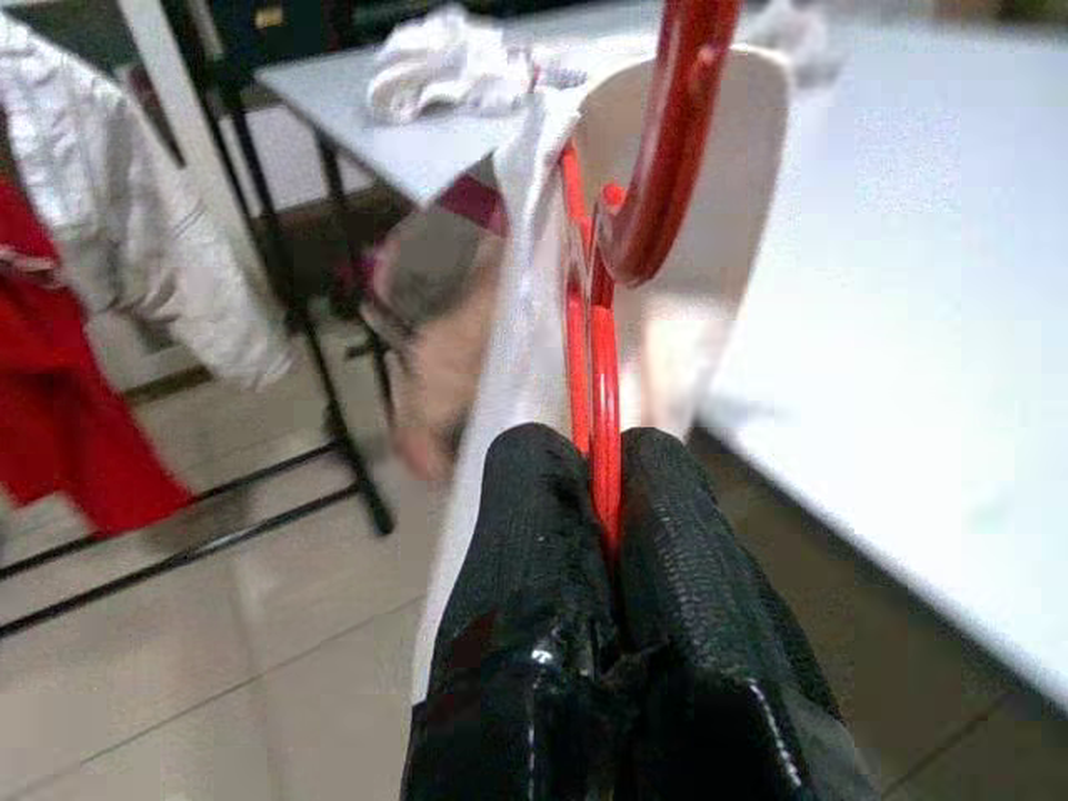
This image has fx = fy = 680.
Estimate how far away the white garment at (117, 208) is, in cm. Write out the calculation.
Actual size ~ 17.3 cm
Endpoints: (58, 248), (179, 168)
Size in pixels = sqrt((179 - 58)**2 + (248 - 168)**2) = 145 px
Distance from the camera = focal length * actual size / size in pixels = 680 * 17.3 / 145 = 81.1 cm
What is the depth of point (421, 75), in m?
0.64
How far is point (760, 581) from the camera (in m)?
0.07
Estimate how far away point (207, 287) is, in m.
0.83
